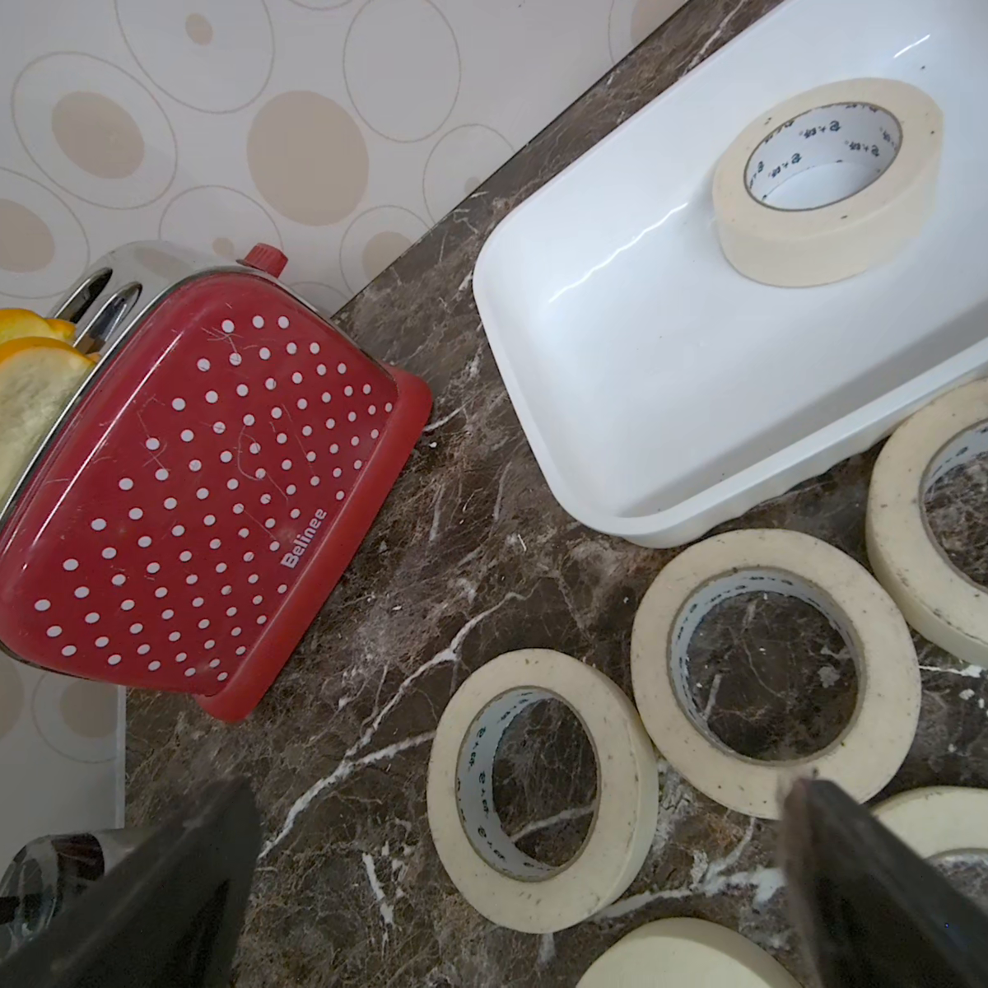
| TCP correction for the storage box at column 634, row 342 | right by 7.8 centimeters and up by 0.4 centimeters |
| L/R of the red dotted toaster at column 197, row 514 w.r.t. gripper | left |
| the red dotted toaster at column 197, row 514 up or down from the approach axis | down |
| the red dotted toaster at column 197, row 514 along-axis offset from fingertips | 22.3 centimeters |
